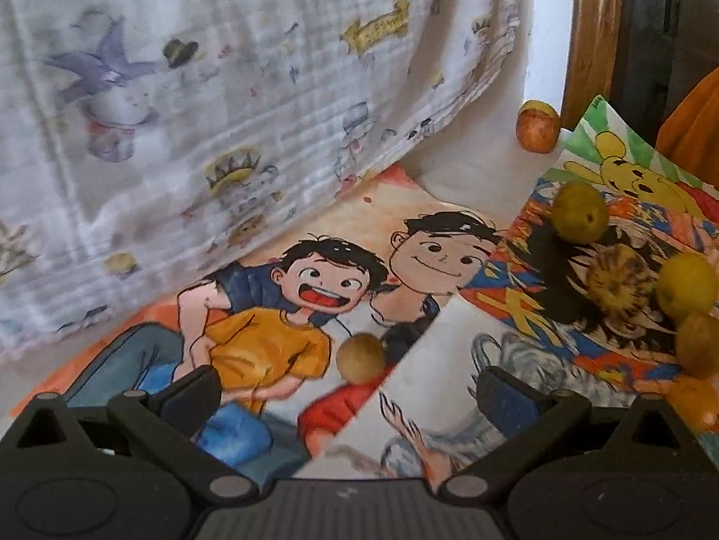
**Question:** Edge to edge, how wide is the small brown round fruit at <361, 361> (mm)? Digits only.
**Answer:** 25

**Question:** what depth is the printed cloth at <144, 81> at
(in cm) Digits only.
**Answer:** 15.5

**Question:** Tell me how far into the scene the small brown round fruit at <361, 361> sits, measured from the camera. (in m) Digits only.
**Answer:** 0.204

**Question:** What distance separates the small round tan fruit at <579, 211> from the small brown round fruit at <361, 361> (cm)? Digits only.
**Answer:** 22.6

